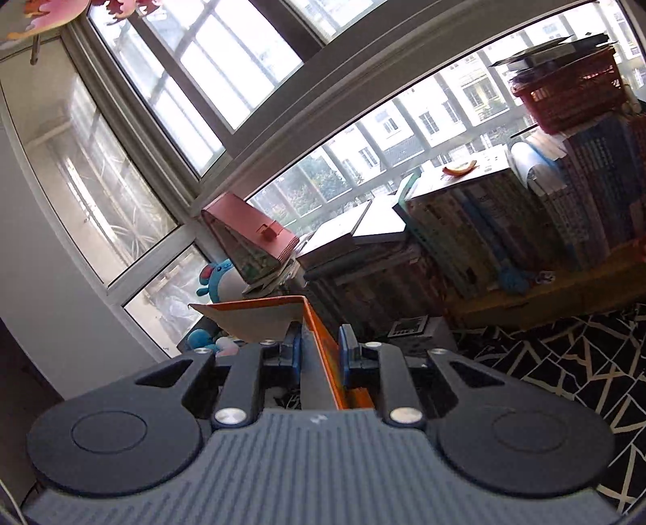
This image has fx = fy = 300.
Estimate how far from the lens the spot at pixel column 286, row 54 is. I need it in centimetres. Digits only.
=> 56.9
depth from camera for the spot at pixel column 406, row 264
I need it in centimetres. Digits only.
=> 55.5
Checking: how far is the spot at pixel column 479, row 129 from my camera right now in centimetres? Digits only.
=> 56.6
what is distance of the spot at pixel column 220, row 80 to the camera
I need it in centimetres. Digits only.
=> 67.2
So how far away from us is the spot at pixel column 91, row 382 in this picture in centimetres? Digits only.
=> 64.4
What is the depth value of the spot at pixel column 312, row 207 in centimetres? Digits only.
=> 88.4
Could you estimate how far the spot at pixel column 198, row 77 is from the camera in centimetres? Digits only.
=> 68.7
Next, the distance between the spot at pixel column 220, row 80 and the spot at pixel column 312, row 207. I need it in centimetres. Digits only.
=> 45.9
